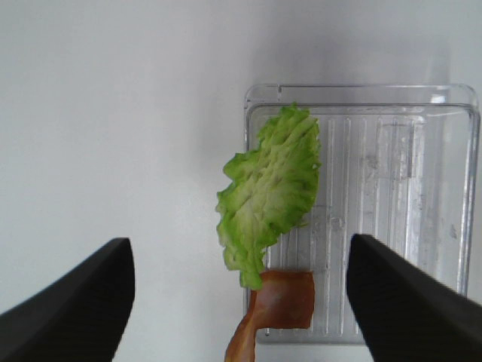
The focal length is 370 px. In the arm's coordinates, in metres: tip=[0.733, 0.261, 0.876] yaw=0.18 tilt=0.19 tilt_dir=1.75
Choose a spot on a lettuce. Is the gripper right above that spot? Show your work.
Lettuce: pixel (269, 194)
Going straight down, the gripper lands at: (237, 207)
Error right in the image ~ 0.023 m
Error up in the image ~ -0.009 m (measured parallel to the ground, though from here the point appears above the landing spot)
Image right, in the arm's axes = (cos(yaw), sin(yaw)) = (cos(0.18), sin(0.18)) = (0.984, 0.179)
Image up, in the arm's axes = (-sin(yaw), cos(yaw)) = (-0.179, 0.984)
Move = error right * image right + error up * image up = 0.023 * (0.984, 0.179) + (-0.009) * (-0.179, 0.984) = (0.024, -0.005) m
Target = tip + move = (0.733, 0.261) + (0.024, -0.005) = (0.757, 0.256) m
Distance to move = sqrt(0.024**2 + (-0.005)**2) = 0.025 m
Lined up (within 0.02 m)? 0.025 >= 0.02, so no
